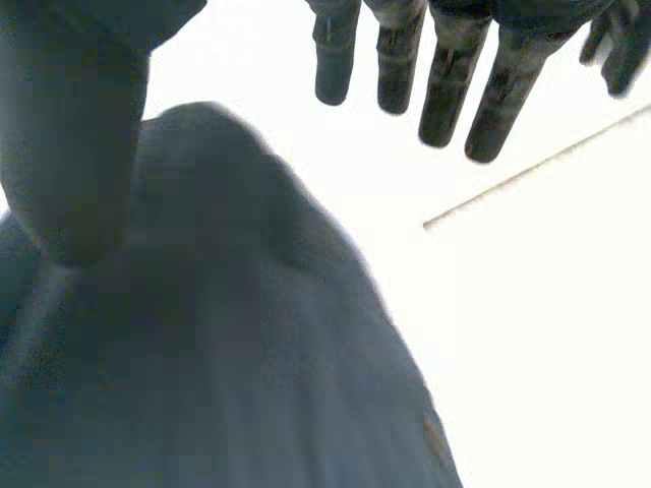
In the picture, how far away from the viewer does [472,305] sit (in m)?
0.716

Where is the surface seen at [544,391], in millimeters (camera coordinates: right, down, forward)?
(320, 218, 571)

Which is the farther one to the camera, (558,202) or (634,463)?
(558,202)

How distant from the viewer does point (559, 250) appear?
0.667 m

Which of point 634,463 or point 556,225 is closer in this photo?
point 634,463

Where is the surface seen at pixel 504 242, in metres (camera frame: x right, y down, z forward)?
(0.339, 0.003, 0.744)

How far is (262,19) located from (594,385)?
726 mm

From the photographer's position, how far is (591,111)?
752mm

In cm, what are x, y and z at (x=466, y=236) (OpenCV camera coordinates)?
(29.1, -0.9, 80.8)

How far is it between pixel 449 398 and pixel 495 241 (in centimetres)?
34.8

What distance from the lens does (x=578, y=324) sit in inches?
23.21

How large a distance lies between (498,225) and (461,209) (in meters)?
0.098

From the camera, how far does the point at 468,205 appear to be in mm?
847

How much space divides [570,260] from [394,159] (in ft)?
1.161

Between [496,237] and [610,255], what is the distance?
0.616 feet

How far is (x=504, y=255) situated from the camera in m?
0.729

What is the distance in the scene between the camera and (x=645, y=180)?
639 mm

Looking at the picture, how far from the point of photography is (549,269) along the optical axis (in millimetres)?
661

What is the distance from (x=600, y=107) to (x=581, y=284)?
36.8 centimetres

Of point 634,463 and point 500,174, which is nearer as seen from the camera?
point 634,463

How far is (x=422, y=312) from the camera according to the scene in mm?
618
